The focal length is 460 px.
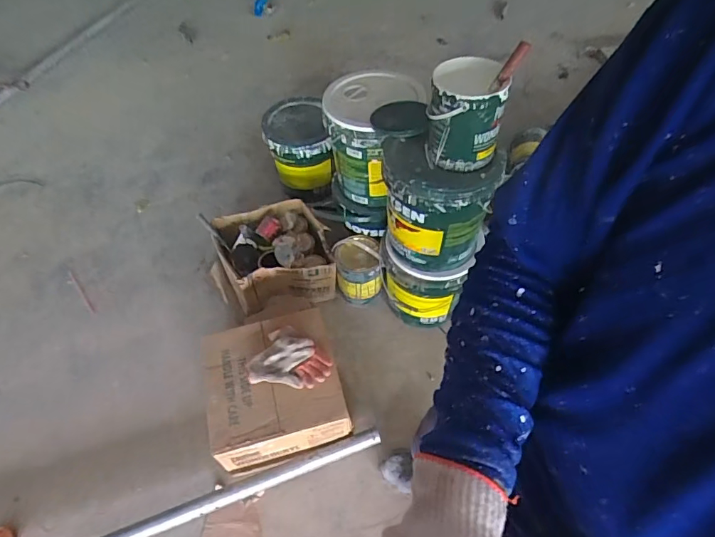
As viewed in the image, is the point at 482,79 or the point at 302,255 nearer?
the point at 482,79

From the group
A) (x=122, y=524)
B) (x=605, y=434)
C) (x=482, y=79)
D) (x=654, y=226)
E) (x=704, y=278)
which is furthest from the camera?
(x=122, y=524)

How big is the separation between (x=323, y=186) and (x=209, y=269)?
1.891 ft

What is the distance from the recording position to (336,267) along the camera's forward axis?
158.0cm

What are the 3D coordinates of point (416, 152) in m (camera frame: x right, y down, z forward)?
(0.149, -0.292, 1.170)

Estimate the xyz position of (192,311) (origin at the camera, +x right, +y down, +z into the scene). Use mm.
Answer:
(-623, 162, 1748)

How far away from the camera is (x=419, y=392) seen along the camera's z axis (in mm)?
1470

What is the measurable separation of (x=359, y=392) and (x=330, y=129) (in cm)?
82.3

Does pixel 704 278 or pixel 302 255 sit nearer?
pixel 704 278

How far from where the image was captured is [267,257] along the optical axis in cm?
170.3

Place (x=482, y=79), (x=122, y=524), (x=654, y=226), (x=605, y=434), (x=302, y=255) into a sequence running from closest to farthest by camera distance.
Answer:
1. (x=654, y=226)
2. (x=605, y=434)
3. (x=482, y=79)
4. (x=122, y=524)
5. (x=302, y=255)

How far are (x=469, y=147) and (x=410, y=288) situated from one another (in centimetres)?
49.0

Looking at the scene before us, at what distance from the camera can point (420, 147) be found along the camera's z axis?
1.178 metres

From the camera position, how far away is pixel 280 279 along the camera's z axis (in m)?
1.595

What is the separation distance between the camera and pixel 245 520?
129.9 cm

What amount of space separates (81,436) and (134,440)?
0.540 ft

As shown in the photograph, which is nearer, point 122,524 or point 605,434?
point 605,434

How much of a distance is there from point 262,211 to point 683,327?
159.8 centimetres

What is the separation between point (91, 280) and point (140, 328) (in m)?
0.373

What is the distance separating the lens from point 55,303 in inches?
70.28

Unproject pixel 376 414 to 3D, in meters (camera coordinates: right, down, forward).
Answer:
(0.061, 0.460, 1.467)

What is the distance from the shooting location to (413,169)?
3.693 feet

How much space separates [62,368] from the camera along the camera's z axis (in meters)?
1.579
